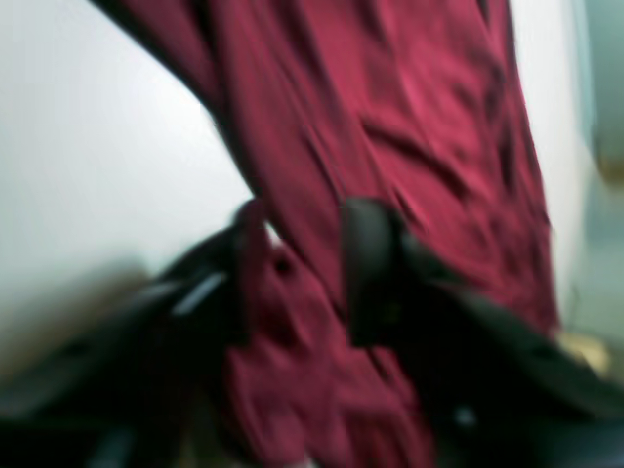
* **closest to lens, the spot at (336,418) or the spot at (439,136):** spot at (336,418)
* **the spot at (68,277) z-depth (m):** 0.115
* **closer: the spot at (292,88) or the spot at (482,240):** spot at (292,88)
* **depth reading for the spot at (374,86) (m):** 0.207
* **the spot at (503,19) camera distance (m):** 0.306
